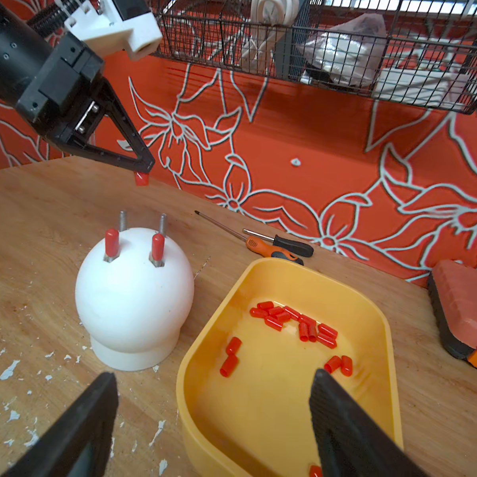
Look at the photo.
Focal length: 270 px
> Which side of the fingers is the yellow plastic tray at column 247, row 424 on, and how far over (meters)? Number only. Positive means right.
+0.03
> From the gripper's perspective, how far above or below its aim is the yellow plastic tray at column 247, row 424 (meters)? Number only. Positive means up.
-0.17
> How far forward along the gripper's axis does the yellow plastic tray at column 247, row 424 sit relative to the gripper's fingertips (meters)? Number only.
0.08
